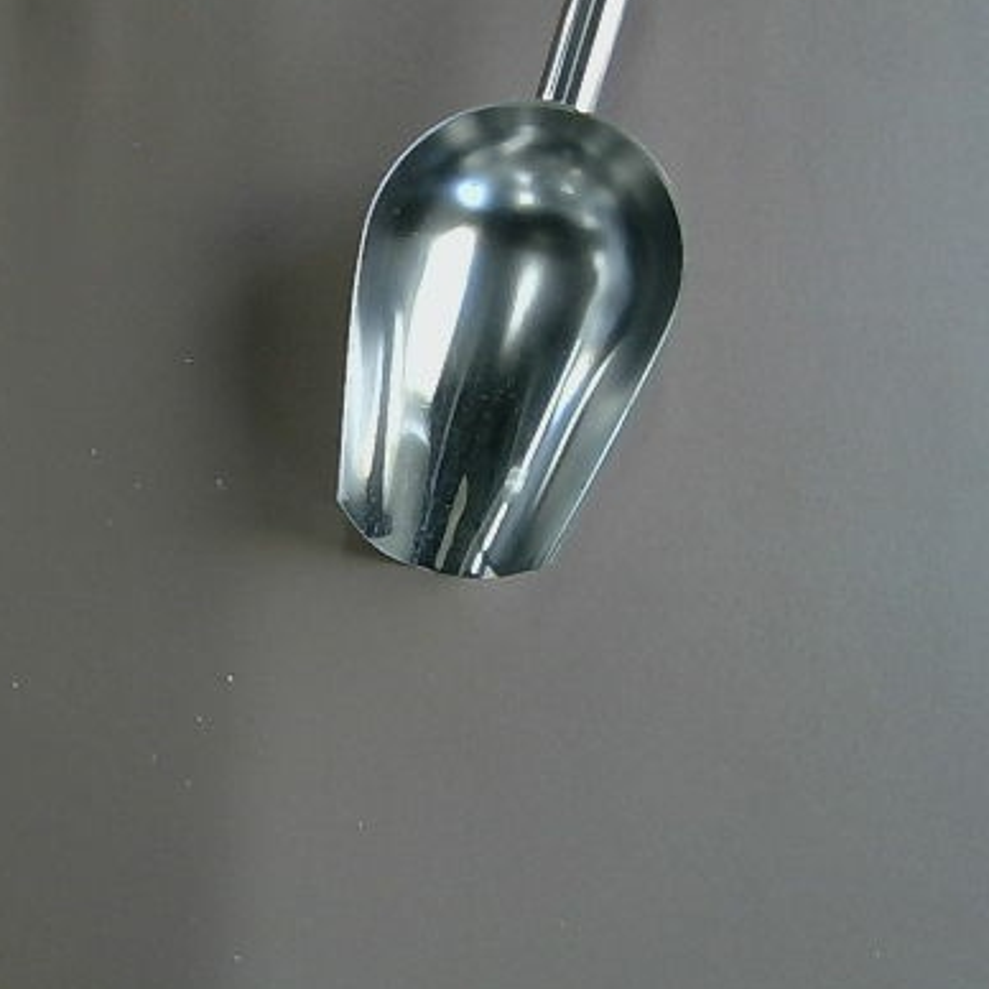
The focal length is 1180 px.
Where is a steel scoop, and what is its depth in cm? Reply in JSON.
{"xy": [516, 340], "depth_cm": 37.2}
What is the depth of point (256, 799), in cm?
37.7
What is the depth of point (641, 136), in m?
0.396
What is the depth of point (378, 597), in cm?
38.2
